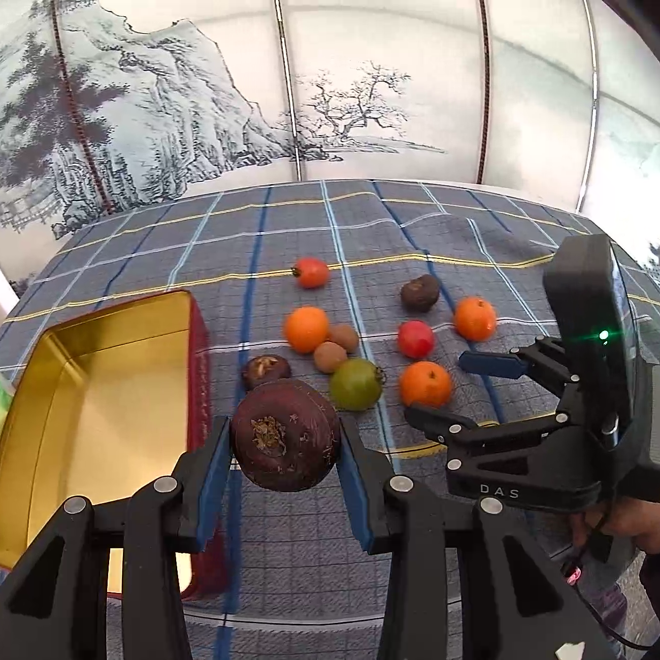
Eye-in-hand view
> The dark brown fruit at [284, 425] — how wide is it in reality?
3.7 centimetres.
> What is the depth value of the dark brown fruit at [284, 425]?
9.8 centimetres.
